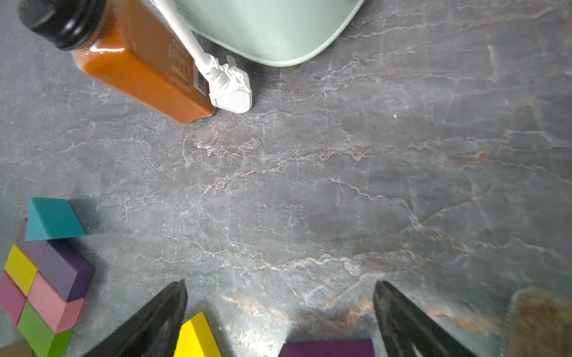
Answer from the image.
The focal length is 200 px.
The remaining forward travel before the fingers are even with the teal wedge at (52, 217) is 104 mm.
Getting the fingertips onto the brown spice jar at (133, 59) requires moving 85 mm left, 93 mm up and 67 mm forward.
Relative to my fingers, the teal wedge at (52, 217) is on my left.
